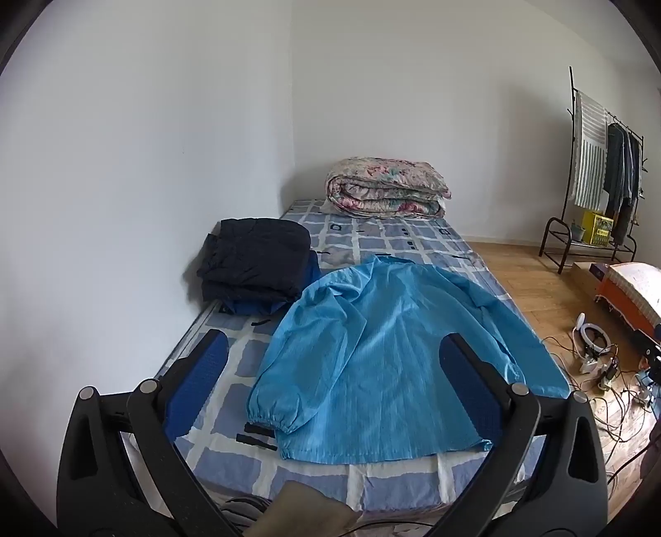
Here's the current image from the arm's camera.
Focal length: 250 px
(1) Which object has the greater depth, the spot at pixel <408, 326> or the spot at pixel <284, 457>?
Solution: spot at pixel <408, 326>
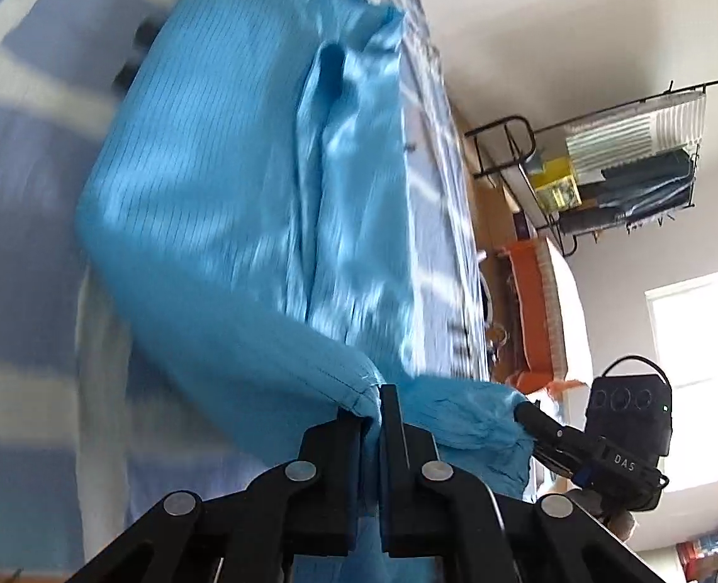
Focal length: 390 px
(2) Which object has the greater depth, the spot at pixel <447, 349> or the spot at pixel <96, 25>?
Solution: spot at pixel <447, 349>
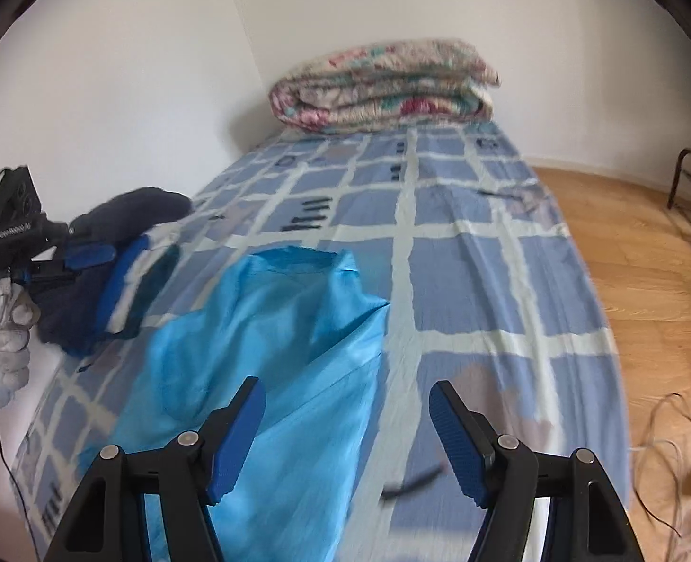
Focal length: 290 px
(3) Which object has the greater depth, the spot at pixel <256, 115> or the spot at pixel <231, 252>?
Solution: spot at pixel <256, 115>
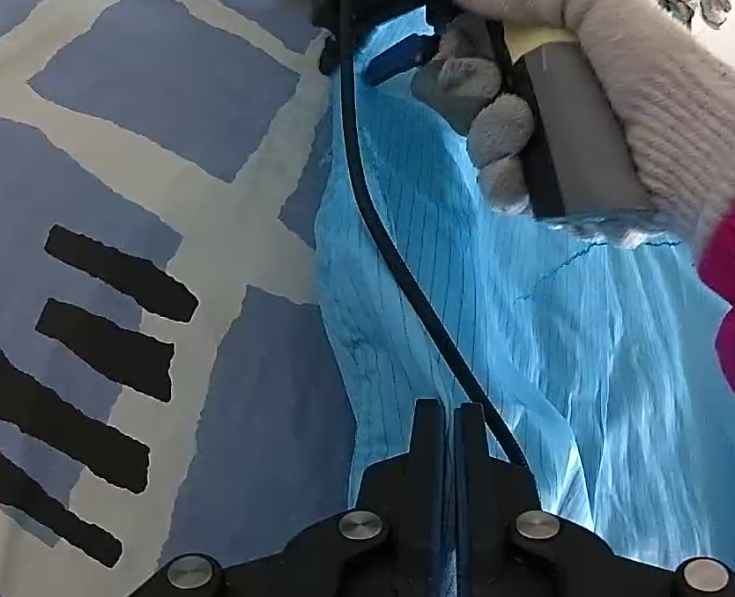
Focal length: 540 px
(4) Which object has the greater depth, the spot at pixel <250, 440> or the spot at pixel <639, 576>?
Solution: spot at pixel <250, 440>
